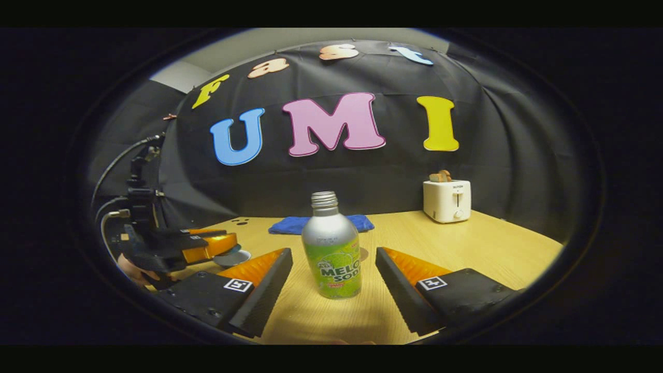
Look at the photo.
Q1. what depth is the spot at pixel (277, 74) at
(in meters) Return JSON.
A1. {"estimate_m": 0.543}

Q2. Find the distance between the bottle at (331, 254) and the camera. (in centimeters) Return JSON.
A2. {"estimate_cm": 16.6}

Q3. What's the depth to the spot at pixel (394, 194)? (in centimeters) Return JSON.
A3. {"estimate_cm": 65.4}

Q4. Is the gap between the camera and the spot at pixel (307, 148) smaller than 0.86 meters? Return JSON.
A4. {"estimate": true}

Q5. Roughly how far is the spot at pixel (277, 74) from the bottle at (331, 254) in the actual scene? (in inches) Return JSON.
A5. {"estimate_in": 33.1}

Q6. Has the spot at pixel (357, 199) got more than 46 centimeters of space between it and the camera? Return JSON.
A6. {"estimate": true}

